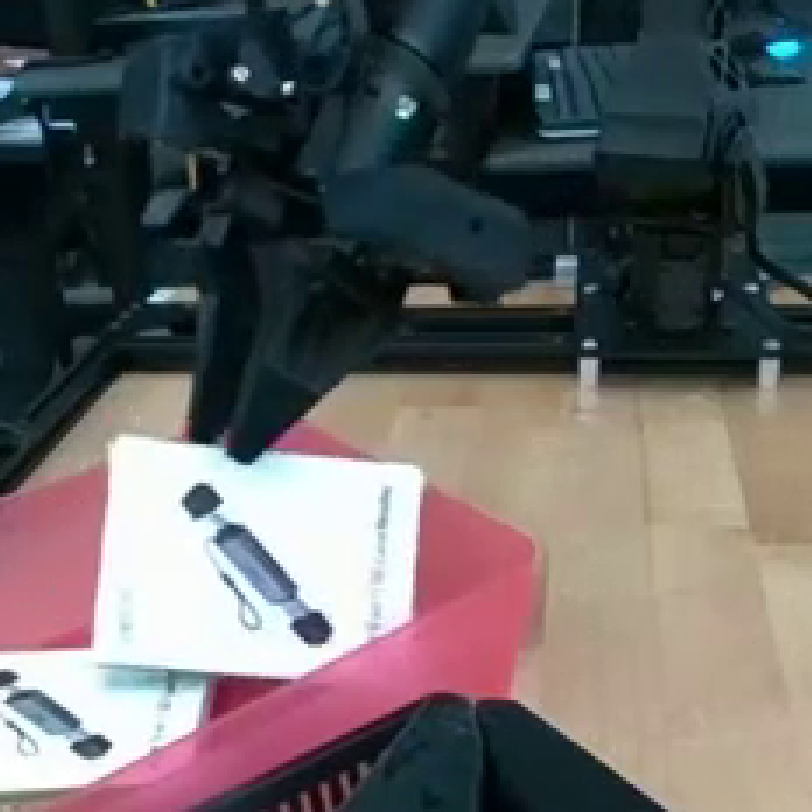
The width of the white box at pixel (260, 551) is 8 cm.
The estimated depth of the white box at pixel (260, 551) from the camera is 42 cm.
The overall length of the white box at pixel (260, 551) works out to 12 cm.
